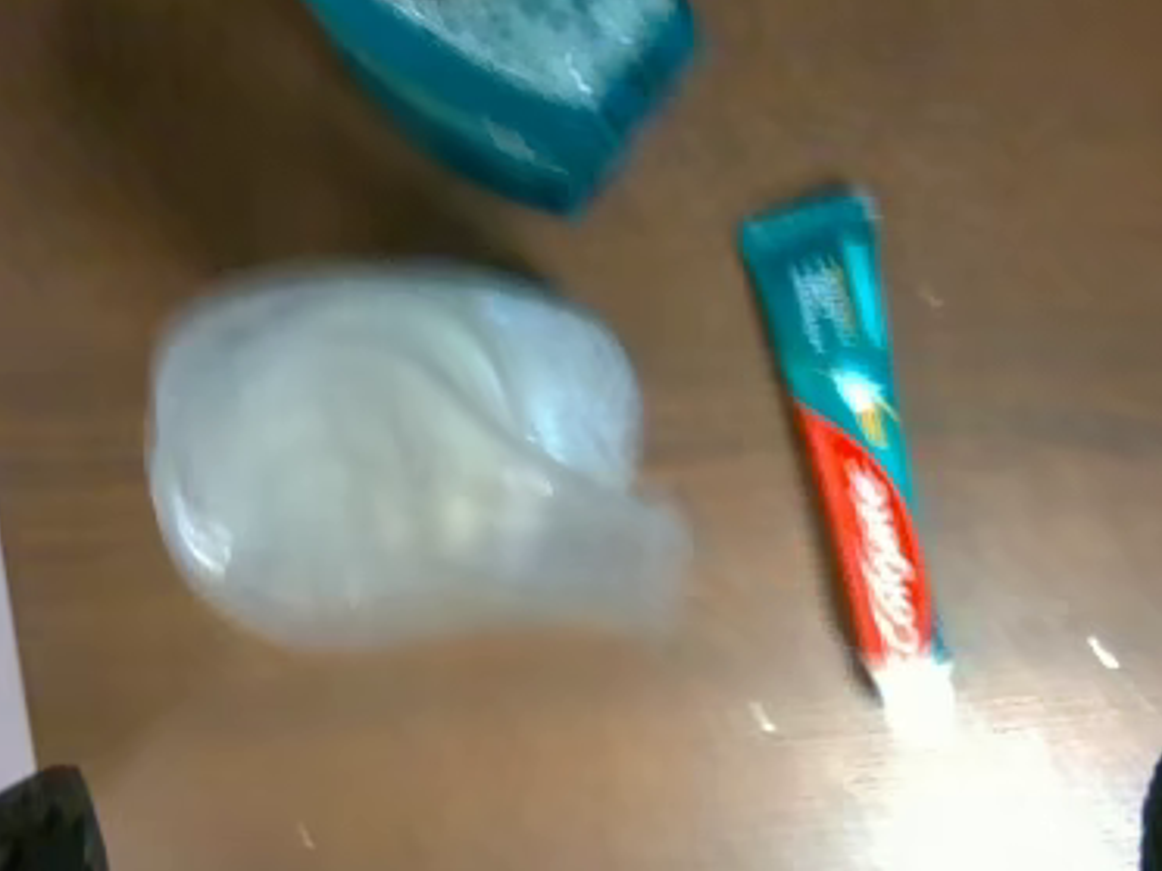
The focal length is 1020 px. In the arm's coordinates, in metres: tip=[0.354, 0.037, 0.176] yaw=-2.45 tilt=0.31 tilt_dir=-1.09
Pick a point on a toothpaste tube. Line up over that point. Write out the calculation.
Toothpaste tube: at (813, 238)
Spot straight below the gripper: (542, 499)
Error right in the picture: about 0.068 m
Error up in the picture: about 0.070 m
Picture right, in the arm's axes = (cos(yaw), sin(yaw)) = (cos(-2.45), sin(-2.45)) = (-0.770, -0.638)
Picture up, in the arm's axes = (-sin(yaw), cos(yaw)) = (0.638, -0.770)
Move = error right * picture right + error up * picture up = 0.068 * (-0.770, -0.638) + 0.070 * (0.638, -0.770) = (-0.008, -0.097) m
New position = tip + move = (0.354, 0.037) + (-0.008, -0.097) = (0.346, -0.060) m
Distance to move = sqrt((-0.008)^2 + (-0.097)^2) = 0.097 m
Lined up before the move (within 0.02 m)? 0.097 >= 0.02, so no
